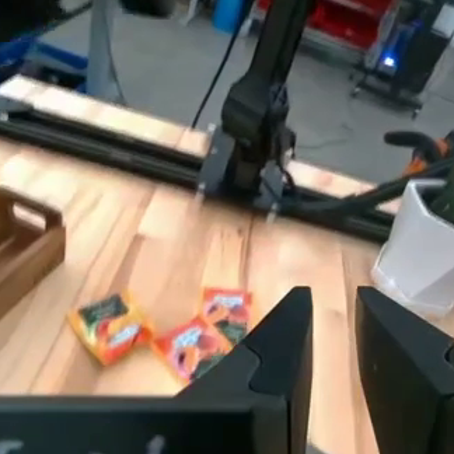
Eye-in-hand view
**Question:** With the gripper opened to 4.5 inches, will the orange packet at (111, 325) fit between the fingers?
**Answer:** yes

